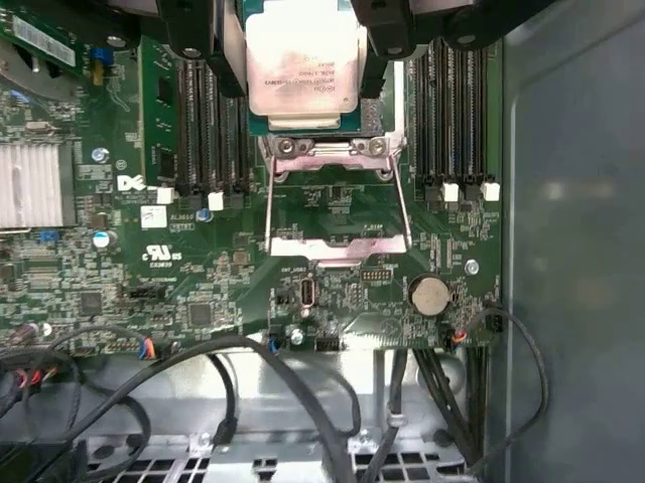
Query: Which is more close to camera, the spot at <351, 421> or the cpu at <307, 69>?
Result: cpu at <307, 69>
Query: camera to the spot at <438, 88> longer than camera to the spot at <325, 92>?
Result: yes
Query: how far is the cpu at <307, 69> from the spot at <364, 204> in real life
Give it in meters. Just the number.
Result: 0.080
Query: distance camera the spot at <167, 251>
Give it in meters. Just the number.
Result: 0.211
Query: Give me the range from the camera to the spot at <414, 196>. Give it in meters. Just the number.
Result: 0.211
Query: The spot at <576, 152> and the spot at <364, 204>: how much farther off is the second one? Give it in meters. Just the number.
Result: 0.056
